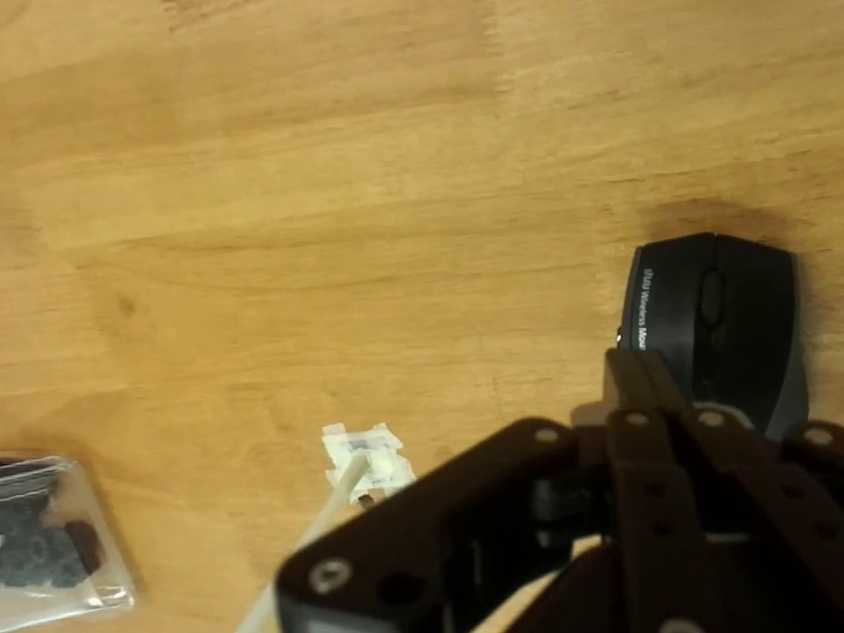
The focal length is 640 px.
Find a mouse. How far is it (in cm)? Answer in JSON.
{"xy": [745, 299], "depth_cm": 21.6}
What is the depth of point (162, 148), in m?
0.285
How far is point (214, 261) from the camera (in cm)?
29.9
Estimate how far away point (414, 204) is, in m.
0.262
